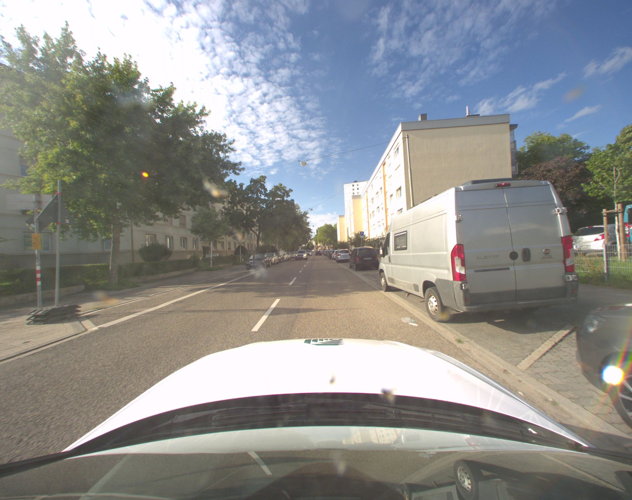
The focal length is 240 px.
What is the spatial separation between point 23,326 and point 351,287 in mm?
8908

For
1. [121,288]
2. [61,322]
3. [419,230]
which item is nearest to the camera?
[419,230]

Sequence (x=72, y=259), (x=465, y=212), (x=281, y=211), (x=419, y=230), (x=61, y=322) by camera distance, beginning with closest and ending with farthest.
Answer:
1. (x=465, y=212)
2. (x=419, y=230)
3. (x=61, y=322)
4. (x=72, y=259)
5. (x=281, y=211)

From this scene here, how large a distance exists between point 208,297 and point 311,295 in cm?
342

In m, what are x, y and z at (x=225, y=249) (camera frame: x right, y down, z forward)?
(-18.74, 0.17, 46.60)

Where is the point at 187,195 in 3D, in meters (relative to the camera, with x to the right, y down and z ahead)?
(-6.22, -2.42, 11.04)

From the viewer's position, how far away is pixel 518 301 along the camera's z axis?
392cm

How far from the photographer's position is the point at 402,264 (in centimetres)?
626

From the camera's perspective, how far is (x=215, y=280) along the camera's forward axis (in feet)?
45.6

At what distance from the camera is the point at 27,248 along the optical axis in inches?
756

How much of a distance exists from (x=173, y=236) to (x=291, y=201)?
17.4 metres

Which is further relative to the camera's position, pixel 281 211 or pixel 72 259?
pixel 281 211

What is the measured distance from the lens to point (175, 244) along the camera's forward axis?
30.1 meters

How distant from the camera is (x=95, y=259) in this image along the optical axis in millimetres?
22471

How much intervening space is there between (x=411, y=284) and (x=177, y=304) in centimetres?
657

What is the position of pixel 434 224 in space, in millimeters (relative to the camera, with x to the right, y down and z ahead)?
(2181, -462, 4530)

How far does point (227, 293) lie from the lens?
28.4 ft

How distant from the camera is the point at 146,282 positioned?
46.5 ft

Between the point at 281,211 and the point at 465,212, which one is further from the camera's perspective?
the point at 281,211

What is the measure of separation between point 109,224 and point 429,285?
1559 cm

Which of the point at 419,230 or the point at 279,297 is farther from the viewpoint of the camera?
the point at 279,297

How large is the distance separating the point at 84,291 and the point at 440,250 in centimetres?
1451

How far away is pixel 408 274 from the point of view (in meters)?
5.83
